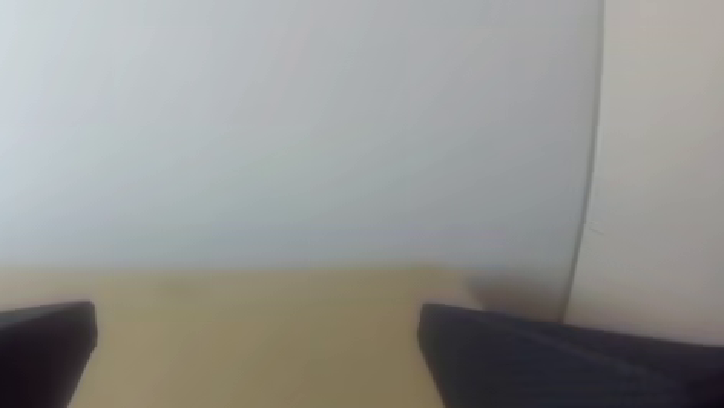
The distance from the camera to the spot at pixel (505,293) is 82.0 cm.
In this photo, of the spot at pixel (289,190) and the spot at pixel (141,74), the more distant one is the spot at pixel (289,190).
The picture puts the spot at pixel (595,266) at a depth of 84.4 cm.
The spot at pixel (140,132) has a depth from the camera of 61.7 cm.
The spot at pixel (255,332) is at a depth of 45.9 cm.
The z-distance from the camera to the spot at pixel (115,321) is 44.7 cm.
